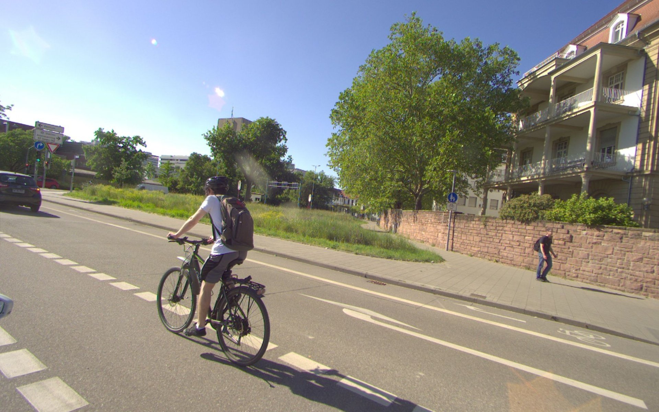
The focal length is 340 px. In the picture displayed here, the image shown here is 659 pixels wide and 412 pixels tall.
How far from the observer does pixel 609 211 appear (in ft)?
44.6

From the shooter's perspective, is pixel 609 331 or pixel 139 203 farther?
pixel 139 203

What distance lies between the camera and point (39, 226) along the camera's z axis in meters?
10.8

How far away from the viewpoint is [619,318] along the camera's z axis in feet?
26.1

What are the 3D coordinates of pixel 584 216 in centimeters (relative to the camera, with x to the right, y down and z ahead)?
(1005, 7, 1342)

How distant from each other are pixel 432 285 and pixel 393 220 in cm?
2548

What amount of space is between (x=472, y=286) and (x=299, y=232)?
9224 millimetres

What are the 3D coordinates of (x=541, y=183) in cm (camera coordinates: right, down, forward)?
(1696, -249, 2726)

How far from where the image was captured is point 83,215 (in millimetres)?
16694

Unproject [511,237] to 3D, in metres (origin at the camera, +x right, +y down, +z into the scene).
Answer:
(8.64, 1.04, 16.23)

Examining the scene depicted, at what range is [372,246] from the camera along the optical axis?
1496 centimetres

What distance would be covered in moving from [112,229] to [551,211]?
1818 cm

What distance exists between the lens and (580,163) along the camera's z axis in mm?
27284

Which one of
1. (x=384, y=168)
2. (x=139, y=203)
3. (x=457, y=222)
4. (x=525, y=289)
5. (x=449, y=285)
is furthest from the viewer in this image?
(x=384, y=168)

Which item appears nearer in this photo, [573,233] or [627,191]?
[573,233]

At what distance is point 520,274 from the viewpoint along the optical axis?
13.4m

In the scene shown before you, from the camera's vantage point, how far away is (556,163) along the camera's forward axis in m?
30.4

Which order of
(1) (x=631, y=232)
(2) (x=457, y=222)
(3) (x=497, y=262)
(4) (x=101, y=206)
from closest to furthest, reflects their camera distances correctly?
(1) (x=631, y=232) < (3) (x=497, y=262) < (2) (x=457, y=222) < (4) (x=101, y=206)

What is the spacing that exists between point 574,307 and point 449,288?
296cm

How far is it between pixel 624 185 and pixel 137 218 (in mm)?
30546

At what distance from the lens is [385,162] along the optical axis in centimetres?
2760

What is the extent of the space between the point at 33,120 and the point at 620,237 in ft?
116

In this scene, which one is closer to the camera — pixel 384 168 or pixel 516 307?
pixel 516 307
